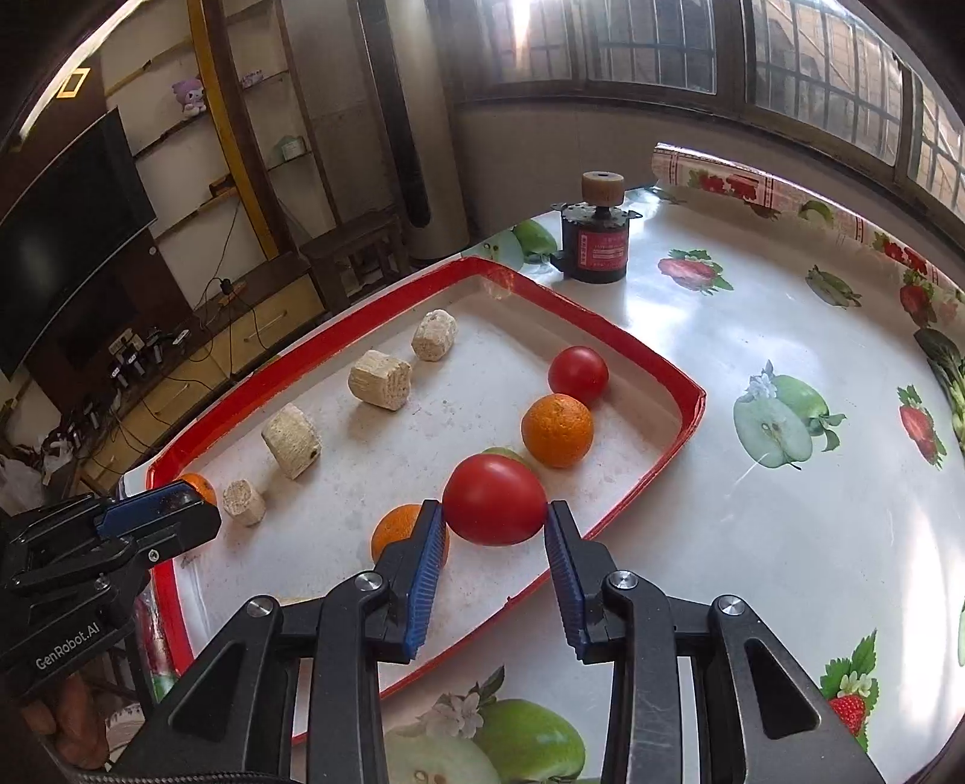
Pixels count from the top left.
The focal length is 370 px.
closest between the cork lid and the tray: tray
3D distance between the cork lid at (601, 186) and the red tomato at (494, 502) (cm): 24.5
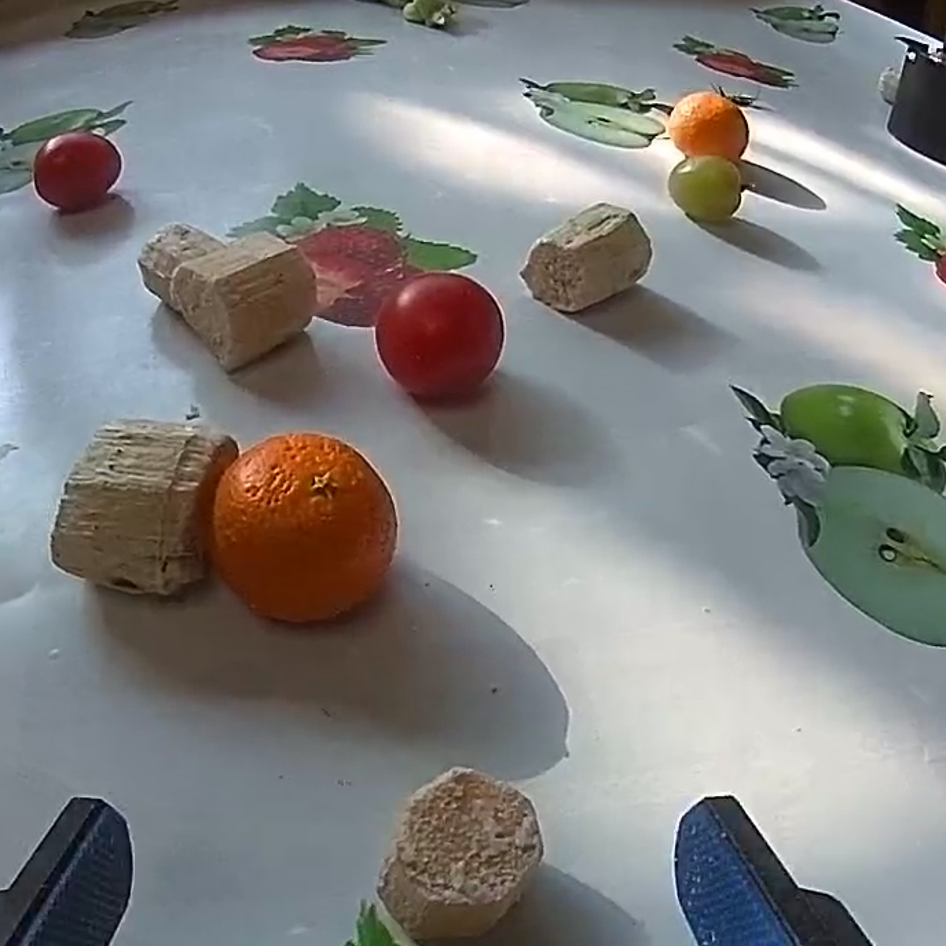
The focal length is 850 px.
closest between the beige block at (140, 490) and the green fruit at (897, 552): beige block
3D distance between the green fruit at (897, 552) and the orange at (301, 539) (cm): 14.6
